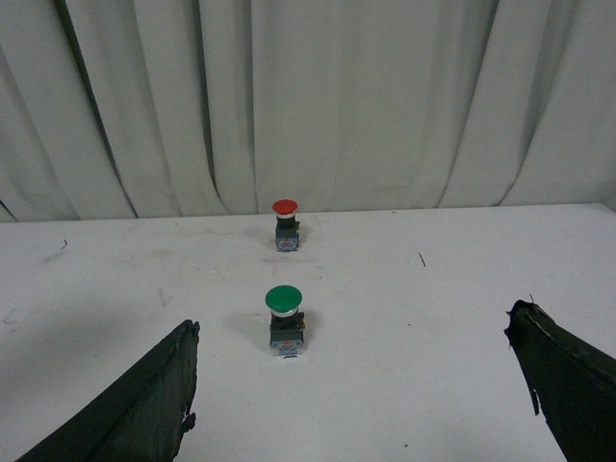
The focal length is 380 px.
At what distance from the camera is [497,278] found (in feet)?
1.744

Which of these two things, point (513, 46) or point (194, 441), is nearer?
point (194, 441)

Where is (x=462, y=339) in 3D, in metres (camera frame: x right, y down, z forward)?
(0.177, 0.119, 0.439)

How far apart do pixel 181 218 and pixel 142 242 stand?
0.089 meters

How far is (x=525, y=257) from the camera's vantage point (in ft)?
1.876

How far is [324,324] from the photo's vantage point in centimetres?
46.4

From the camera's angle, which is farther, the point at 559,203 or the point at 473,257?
the point at 559,203

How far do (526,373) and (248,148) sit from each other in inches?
22.59

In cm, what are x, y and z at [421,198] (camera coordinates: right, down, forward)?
(20.3, -6.7, 69.2)

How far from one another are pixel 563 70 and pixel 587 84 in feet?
0.158

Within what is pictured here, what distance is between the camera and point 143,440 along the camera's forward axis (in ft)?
0.243

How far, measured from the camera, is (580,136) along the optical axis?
613mm

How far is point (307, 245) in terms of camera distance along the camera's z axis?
613mm

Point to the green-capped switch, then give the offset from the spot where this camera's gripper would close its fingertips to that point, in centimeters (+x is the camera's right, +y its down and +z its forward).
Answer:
(283,320), offset (-3.3, 6.3, 28.6)

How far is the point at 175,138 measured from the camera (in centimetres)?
59.9

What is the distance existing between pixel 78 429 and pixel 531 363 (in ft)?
0.321

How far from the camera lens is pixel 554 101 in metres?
0.574

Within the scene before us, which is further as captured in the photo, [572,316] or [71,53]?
[71,53]
